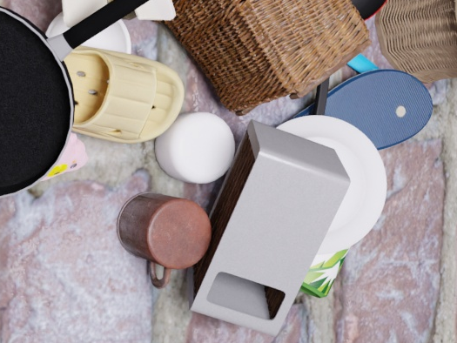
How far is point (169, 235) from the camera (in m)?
0.97
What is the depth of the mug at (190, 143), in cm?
105.4
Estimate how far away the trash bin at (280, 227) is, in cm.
100.3
